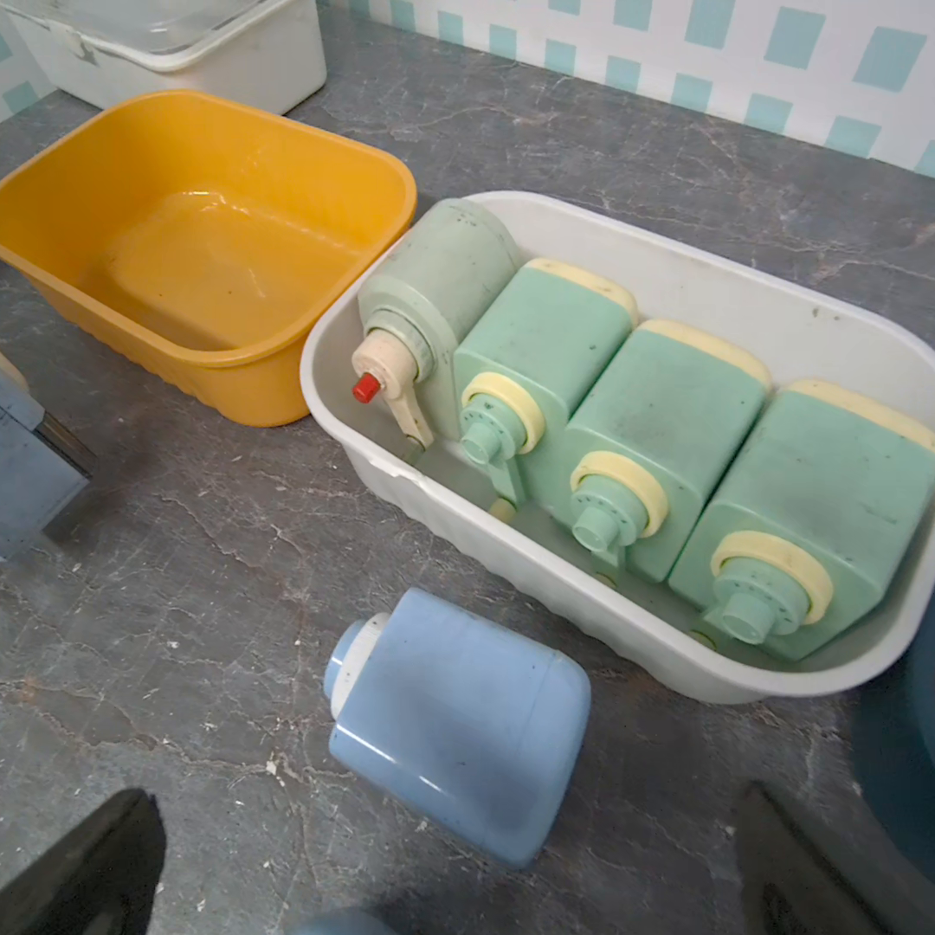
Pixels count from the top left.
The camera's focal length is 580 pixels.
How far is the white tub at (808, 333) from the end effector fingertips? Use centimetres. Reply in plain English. About 25.4 cm from the white tub at (808, 333).
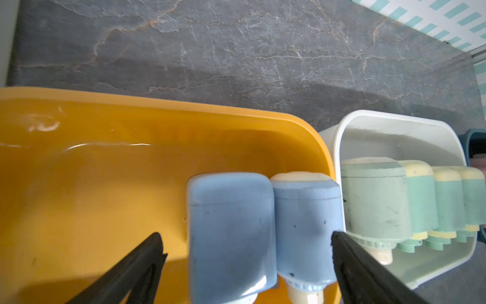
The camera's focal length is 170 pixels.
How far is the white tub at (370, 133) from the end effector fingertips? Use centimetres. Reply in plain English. About 23.7 cm from the white tub at (370, 133).
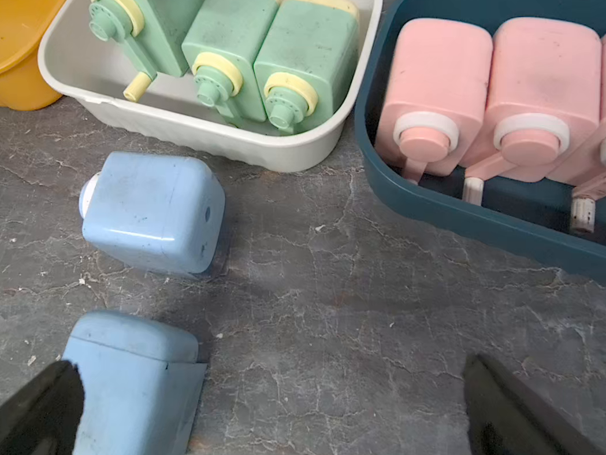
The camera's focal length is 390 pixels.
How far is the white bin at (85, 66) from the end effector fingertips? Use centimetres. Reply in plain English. About 32.3 cm from the white bin at (85, 66).
